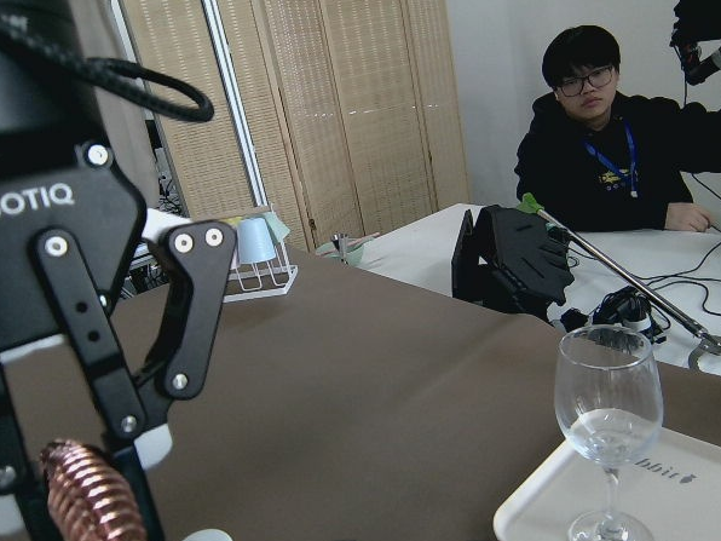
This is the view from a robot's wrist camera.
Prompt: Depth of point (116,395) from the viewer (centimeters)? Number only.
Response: 16.9

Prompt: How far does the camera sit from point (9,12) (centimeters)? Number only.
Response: 14.1

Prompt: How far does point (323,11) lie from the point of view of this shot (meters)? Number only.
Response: 2.087

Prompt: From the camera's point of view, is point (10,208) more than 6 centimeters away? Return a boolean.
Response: True

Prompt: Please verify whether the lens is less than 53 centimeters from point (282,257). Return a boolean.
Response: False

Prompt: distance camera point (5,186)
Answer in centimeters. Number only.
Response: 14.9

